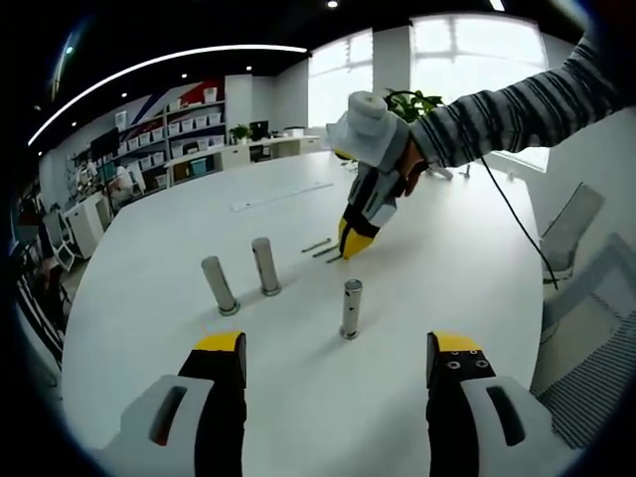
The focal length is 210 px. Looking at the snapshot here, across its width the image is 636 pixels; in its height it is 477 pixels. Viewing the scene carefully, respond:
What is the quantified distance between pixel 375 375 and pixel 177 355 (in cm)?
18.8

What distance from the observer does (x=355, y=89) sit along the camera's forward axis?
280.3 cm

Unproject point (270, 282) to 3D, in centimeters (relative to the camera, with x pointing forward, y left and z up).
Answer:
(22.0, 6.6, -4.4)

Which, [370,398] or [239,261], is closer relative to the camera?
[370,398]

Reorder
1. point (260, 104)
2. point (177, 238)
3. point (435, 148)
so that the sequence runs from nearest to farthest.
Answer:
point (435, 148)
point (177, 238)
point (260, 104)

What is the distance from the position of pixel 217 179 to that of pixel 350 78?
3352mm

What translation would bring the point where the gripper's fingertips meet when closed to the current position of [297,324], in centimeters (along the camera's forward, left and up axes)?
(7.7, 3.6, -2.1)

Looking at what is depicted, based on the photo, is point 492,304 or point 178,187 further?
point 178,187

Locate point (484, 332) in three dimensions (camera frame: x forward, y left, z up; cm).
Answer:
(16.6, -16.4, -9.6)

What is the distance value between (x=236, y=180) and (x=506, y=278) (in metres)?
0.816

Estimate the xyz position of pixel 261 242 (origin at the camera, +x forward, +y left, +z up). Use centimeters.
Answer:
(19.9, 6.8, 0.0)

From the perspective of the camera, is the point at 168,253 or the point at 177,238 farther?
the point at 177,238

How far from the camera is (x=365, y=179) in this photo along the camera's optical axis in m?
0.250

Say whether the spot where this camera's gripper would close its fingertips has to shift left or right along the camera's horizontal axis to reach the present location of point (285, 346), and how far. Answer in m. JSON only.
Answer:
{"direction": "left", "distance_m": 0.045}

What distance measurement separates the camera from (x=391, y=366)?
0.152 meters

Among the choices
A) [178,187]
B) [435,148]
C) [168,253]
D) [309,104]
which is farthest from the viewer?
[309,104]

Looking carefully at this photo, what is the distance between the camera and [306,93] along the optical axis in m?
3.690

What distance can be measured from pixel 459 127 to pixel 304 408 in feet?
1.018

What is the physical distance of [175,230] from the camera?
1.204 feet

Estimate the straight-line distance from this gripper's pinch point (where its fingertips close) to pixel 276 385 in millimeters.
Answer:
77

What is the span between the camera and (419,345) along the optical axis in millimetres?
167

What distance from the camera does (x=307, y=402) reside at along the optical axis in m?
0.125

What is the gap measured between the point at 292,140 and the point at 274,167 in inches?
105.43

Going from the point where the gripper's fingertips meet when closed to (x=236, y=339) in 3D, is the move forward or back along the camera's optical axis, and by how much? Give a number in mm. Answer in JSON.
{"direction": "back", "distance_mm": 22}

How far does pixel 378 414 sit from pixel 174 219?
0.559m

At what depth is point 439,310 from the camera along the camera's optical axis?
20.1 cm

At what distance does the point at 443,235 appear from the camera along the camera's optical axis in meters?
0.344
